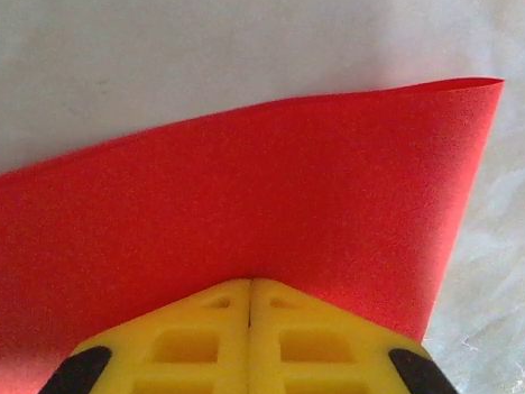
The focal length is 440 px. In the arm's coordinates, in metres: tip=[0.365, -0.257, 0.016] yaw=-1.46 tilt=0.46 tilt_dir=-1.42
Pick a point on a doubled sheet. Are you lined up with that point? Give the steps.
Doubled sheet: pixel (232, 194)
Going straight down, the gripper lands at: (248, 300)
Error right in the picture: about -0.005 m
Error up in the picture: about 0.029 m
Picture right, in the arm's axes = (cos(yaw), sin(yaw)) = (cos(-1.46), sin(-1.46)) = (0.111, -0.994)
Picture up, in the arm's axes = (-sin(yaw), cos(yaw)) = (0.994, 0.111)
Move = error right * picture right + error up * picture up = -0.005 * (0.111, -0.994) + 0.029 * (0.994, 0.111) = (0.028, 0.008) m
Goal = tip + move = (0.365, -0.257) + (0.028, 0.008) = (0.393, -0.249) m
Length of the move = sqrt(0.028^2 + 0.008^2) = 0.029 m
Lined up (within 0.02 m)? 0.029 >= 0.02, so no
